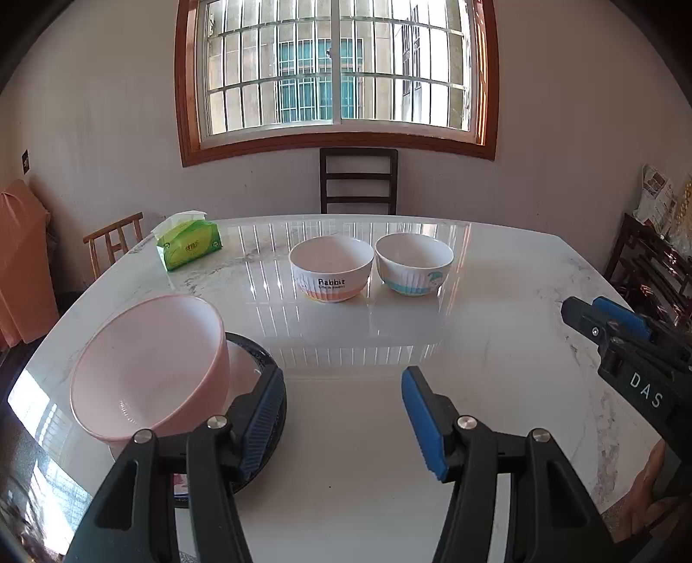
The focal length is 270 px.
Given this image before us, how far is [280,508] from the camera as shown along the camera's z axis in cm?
15.3

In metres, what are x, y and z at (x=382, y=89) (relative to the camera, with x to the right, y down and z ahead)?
(0.207, -1.061, 1.024)

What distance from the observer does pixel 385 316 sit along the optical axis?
0.343 meters

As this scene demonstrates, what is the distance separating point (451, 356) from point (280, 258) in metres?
0.339

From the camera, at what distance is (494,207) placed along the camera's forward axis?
1.162 metres

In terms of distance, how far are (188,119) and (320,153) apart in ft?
2.277

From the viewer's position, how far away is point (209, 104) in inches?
40.03

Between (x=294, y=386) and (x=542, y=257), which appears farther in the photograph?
(x=542, y=257)

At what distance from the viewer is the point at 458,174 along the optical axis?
108.1 centimetres

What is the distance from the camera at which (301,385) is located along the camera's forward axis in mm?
258

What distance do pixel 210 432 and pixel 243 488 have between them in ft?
0.514

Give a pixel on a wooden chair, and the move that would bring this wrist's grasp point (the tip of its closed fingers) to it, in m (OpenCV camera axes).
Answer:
(121,237), offset (-1.210, -0.379, 0.927)

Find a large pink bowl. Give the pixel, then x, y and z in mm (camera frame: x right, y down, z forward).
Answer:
(146,368), at (-193, 68, 205)

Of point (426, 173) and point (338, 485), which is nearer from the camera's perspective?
point (338, 485)

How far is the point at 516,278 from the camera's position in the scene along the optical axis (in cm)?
41.7

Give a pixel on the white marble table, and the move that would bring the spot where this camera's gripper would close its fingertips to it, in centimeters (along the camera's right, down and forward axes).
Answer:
(497, 328), offset (21.1, 0.5, 18.4)

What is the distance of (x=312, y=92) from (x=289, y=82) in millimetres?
133

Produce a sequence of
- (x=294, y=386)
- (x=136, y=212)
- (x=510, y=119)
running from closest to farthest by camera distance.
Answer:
(x=294, y=386), (x=510, y=119), (x=136, y=212)

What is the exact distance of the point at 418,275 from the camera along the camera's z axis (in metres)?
0.325

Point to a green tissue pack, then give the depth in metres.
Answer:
(187,244), 0.459 metres

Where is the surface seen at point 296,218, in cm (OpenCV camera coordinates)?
(-11.5, -20.6, 64.6)

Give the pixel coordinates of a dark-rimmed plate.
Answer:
(264,359)

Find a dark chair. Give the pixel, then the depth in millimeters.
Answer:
(358, 179), 1108 millimeters
